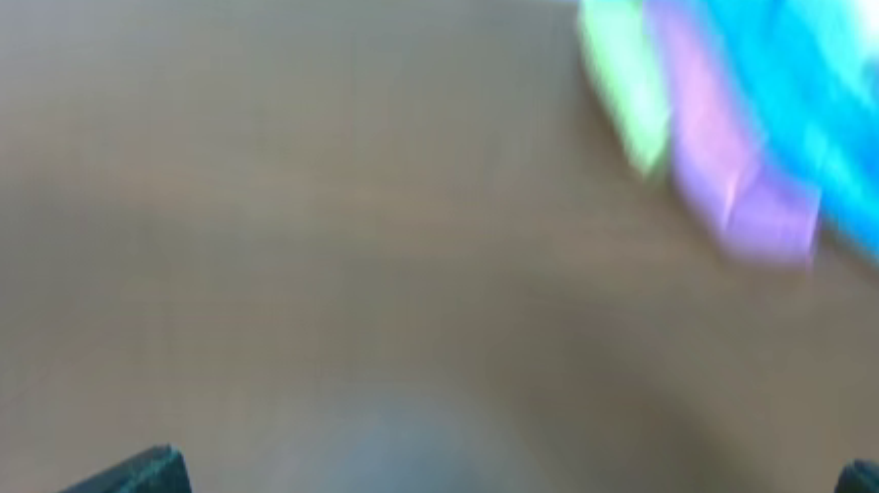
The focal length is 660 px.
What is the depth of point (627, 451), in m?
0.27
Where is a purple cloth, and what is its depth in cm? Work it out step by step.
Pixel: (759, 208)
Opposite edges: (671, 167), (749, 114)
Span in pixels = √((749 − 671)² + (167 − 114)²) = 94 px
True span ≈ 5.3 cm
Distance from the camera = focal length × true span ÷ span in pixels = 660 × 5.3 ÷ 94 = 37.2 cm
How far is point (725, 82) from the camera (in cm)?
38.3
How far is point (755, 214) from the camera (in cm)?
36.6
